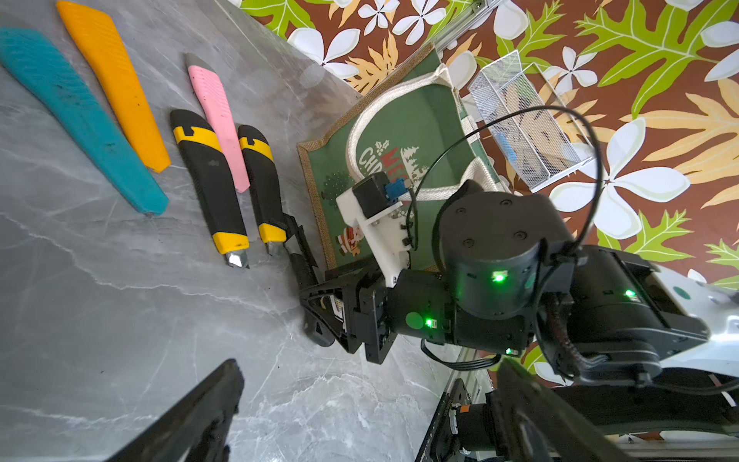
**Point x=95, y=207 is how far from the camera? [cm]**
It's about 18.8 centimeters away.

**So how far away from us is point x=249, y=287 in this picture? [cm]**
The camera is 26.0 centimeters from point x=249, y=287.

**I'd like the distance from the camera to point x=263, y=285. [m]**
That's 0.274 meters.

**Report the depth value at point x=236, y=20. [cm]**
41.0 centimeters or so.

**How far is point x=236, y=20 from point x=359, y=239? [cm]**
I get 38.2 centimeters.

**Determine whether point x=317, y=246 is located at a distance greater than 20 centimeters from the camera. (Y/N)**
Y

